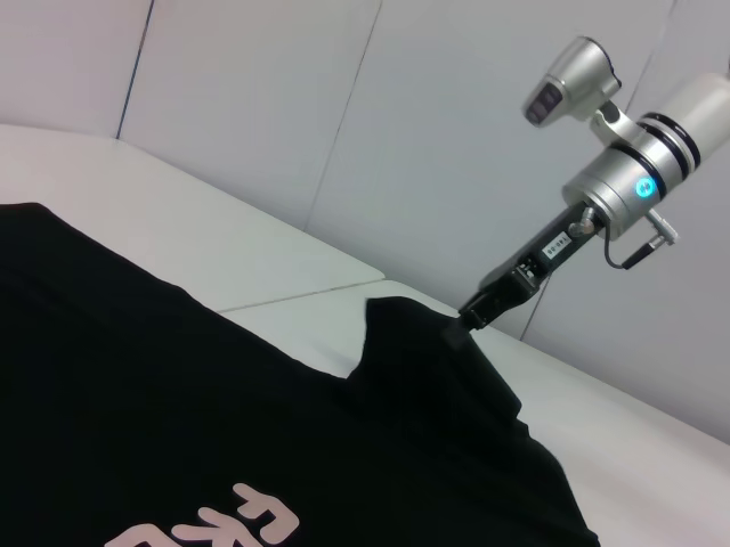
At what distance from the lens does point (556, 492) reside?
0.54 meters

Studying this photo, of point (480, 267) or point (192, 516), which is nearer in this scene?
point (192, 516)

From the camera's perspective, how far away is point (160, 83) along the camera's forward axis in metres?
1.11

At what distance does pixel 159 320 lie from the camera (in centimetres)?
58.4

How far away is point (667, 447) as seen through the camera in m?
0.74

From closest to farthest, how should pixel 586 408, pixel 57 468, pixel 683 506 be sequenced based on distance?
1. pixel 57 468
2. pixel 683 506
3. pixel 586 408

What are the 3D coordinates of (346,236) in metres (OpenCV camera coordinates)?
(-0.016, -0.062, 1.032)

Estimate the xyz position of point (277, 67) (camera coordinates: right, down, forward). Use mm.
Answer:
(-117, -312, 1033)

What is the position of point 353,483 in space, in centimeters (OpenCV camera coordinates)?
(-0.3, 13.5, 45.7)

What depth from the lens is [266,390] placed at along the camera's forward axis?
1.755 feet

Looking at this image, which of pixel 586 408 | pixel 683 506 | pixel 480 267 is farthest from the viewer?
pixel 480 267

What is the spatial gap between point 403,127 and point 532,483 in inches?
22.65

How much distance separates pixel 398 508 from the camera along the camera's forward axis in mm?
449

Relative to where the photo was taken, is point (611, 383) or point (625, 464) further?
point (611, 383)

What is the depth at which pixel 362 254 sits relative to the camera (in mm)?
1026

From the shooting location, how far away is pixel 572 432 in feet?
2.24

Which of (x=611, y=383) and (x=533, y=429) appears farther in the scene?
(x=611, y=383)

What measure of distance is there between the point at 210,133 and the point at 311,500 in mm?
789

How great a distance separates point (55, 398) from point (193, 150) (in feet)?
2.41

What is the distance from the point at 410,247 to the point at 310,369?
43.4cm

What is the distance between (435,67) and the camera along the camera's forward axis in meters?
0.94

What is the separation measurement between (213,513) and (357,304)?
455mm

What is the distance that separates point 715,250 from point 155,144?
833mm
